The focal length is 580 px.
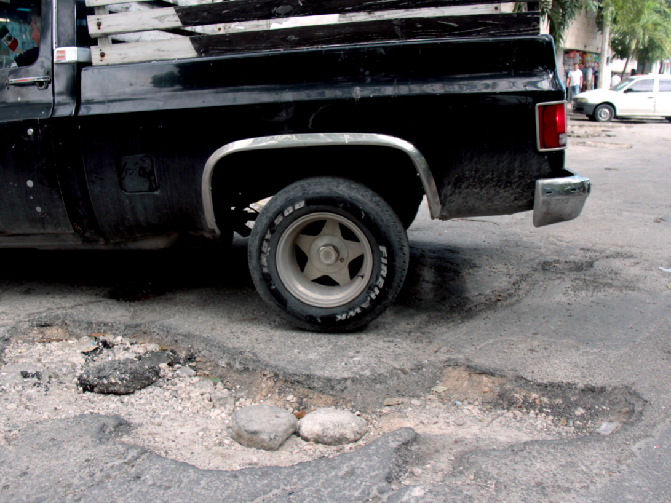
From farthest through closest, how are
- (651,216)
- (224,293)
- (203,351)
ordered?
(651,216) > (224,293) > (203,351)

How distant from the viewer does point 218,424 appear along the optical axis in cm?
230

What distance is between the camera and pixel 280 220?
298 centimetres

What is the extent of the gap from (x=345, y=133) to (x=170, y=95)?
36.2 inches

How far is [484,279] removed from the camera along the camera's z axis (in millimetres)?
3936

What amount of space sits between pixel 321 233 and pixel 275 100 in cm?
73

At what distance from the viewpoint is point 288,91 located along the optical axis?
2882mm

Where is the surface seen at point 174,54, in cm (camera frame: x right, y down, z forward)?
(-83, -101, 297)

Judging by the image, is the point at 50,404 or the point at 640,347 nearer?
the point at 50,404

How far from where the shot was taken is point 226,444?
2.16m

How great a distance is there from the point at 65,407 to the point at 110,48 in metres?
1.81

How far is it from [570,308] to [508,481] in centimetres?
175

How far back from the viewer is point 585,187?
295 centimetres

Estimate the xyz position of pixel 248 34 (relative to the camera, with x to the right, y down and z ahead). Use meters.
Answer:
(-0.44, -1.10, 2.93)

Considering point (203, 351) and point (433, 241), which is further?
point (433, 241)

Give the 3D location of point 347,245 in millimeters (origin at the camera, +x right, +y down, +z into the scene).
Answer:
(62, -31, 3099)

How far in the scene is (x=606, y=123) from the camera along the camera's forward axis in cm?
1776

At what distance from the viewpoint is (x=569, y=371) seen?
8.73 ft

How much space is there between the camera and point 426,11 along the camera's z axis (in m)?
2.84

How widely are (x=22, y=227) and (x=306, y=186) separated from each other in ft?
5.38

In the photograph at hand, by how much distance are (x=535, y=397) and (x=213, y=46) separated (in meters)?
2.28

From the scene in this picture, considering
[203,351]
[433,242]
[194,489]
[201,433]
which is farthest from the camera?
[433,242]

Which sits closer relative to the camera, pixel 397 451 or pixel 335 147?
pixel 397 451
